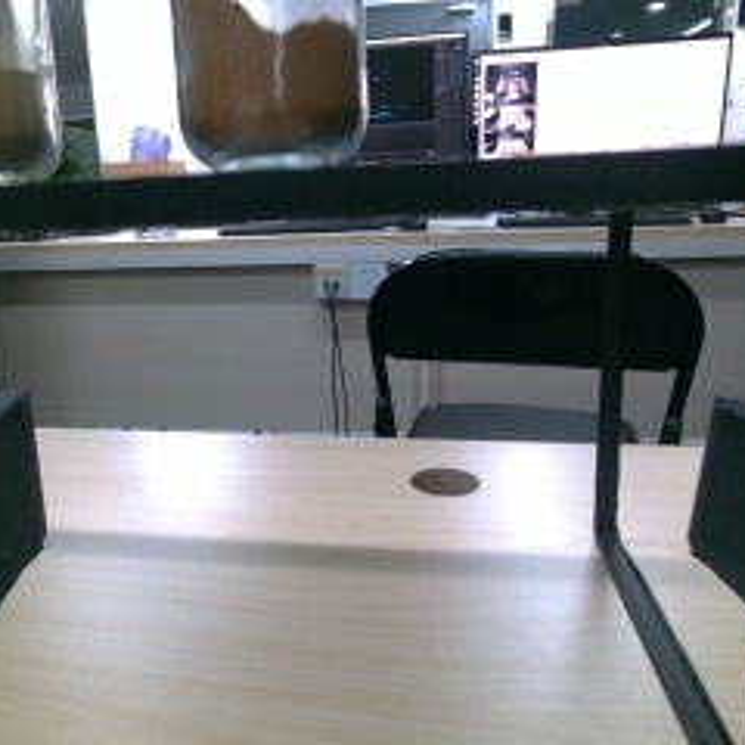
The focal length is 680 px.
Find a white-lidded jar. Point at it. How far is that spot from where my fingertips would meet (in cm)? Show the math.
Where the fingertips would meet: at (355, 408), depth ≈ 11.2 cm
White-lidded jar: at (268, 54), depth ≈ 18.8 cm
Ahead = object depth - fingertip depth = 18.8 - 11.2 = 7.6 cm
Right of the fingertips ≈ -1.8 cm
Down from the fingertips ≈ -9.5 cm
Total distance = √(ahead² + right² + down²) = √(7.6² + (-1.8)² + (-9.5)²) = 12.3 cm
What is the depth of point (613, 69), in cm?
161.9
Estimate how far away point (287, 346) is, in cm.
164.9
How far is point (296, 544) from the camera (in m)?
0.414
